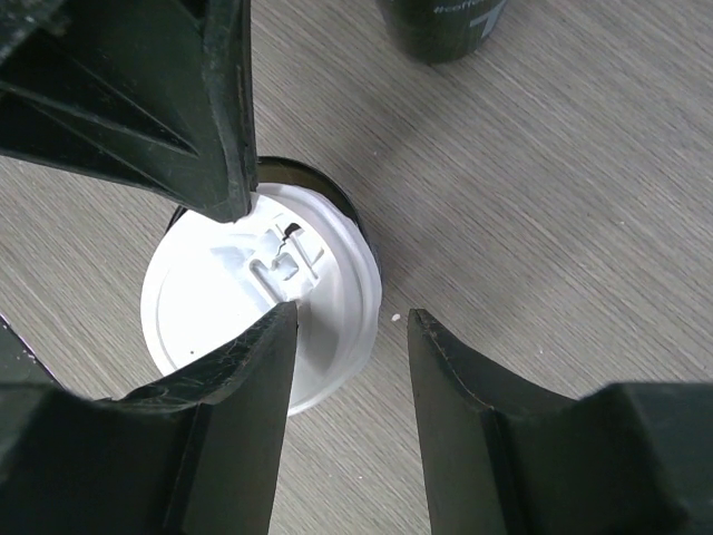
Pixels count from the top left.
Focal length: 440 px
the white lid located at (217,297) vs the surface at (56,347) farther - The surface at (56,347).
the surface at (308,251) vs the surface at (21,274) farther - The surface at (21,274).
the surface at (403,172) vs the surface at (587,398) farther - The surface at (403,172).
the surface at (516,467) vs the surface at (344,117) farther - The surface at (344,117).
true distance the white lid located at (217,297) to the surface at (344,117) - 14.7 centimetres.
